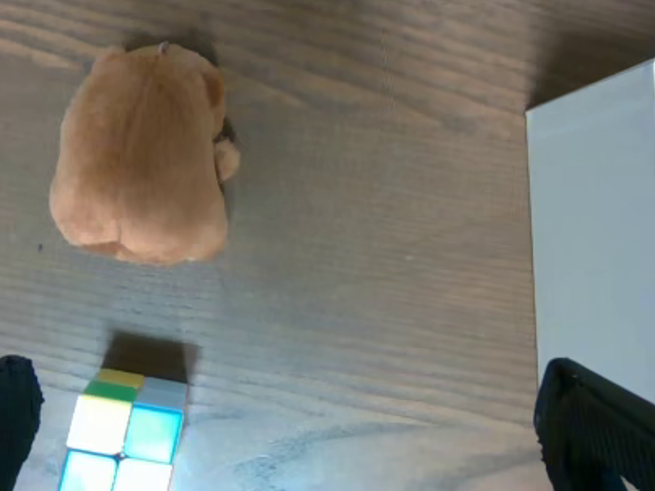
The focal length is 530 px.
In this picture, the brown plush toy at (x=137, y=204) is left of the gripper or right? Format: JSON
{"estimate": "left"}
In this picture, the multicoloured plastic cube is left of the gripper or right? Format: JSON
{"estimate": "left"}
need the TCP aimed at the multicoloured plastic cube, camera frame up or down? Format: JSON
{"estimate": "down"}
